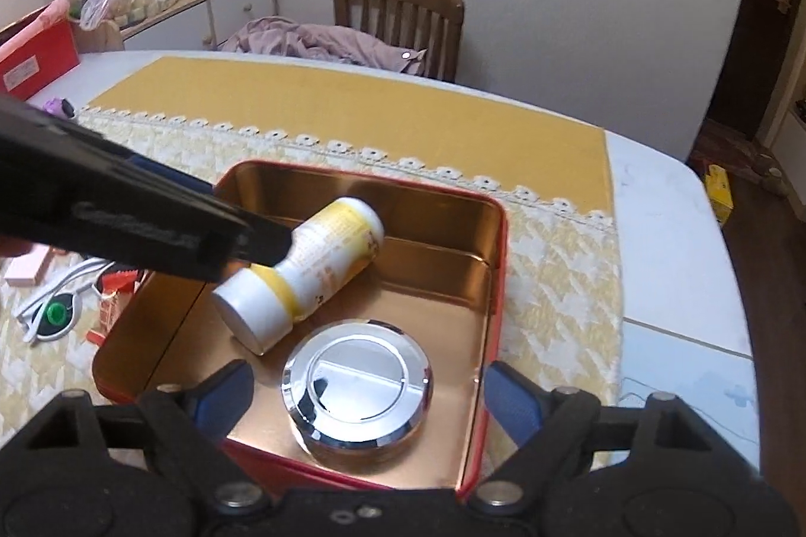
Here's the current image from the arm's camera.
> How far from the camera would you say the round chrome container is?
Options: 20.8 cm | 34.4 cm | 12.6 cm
20.8 cm
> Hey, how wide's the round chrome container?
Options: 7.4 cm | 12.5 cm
7.4 cm
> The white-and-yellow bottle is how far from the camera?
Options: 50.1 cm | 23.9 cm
23.9 cm
